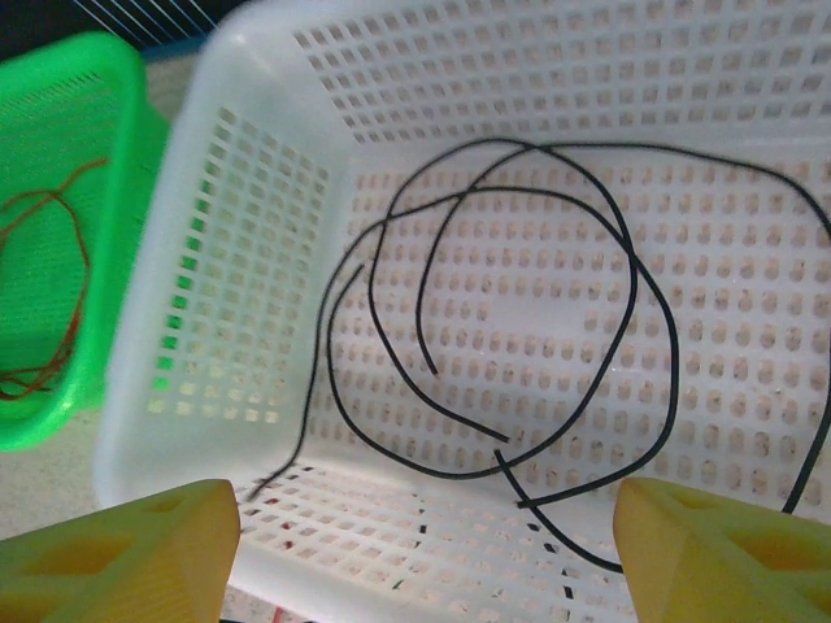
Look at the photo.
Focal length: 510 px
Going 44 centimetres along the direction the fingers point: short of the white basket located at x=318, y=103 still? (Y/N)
N
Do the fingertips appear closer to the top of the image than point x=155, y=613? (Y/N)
Y
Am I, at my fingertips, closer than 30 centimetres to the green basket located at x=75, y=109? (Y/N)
N
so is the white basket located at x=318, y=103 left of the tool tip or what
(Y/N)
Y
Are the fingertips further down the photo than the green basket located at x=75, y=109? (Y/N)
Y
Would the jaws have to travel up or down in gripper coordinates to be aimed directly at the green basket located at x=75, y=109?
up
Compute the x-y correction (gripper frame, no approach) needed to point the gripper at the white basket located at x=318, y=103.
left by 6.1 centimetres / up by 5.3 centimetres
